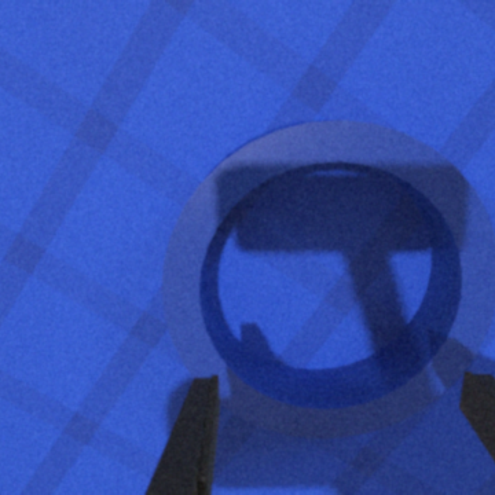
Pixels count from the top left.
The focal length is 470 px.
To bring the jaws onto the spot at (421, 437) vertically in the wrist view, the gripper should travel 0.058 m down.
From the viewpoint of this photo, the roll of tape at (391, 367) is 0.155 m away.
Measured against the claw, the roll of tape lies right.
